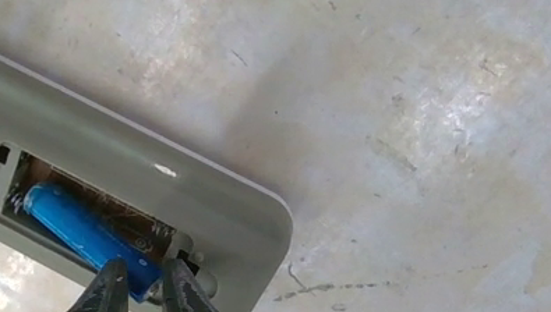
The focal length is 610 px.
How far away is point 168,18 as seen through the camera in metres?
0.154

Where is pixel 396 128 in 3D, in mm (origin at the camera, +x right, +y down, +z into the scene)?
(29, -7, 159)

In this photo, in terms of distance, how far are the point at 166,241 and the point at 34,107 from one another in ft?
0.159

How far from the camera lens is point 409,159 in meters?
0.162

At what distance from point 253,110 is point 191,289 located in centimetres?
5.9

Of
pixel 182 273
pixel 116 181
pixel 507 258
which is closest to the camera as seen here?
pixel 182 273

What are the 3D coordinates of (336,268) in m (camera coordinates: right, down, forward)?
(0.016, 0.032, 0.174)

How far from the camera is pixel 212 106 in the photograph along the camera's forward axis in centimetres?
16.1

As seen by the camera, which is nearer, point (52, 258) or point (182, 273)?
point (182, 273)

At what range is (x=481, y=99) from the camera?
0.510 feet

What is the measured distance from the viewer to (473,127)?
0.518ft

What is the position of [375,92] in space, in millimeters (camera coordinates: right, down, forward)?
(24, -15, 157)

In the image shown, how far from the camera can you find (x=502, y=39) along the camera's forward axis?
151mm

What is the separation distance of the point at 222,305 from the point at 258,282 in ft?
0.038

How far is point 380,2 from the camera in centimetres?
14.9

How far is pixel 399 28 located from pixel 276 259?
63mm

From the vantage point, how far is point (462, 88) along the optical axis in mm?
155

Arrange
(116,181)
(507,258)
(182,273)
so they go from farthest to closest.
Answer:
(507,258), (116,181), (182,273)

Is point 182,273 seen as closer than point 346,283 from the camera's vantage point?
Yes

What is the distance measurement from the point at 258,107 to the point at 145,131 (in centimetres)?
3.0

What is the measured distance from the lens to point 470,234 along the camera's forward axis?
0.167m

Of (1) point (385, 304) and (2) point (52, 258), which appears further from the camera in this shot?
(1) point (385, 304)

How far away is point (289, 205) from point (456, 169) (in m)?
0.043
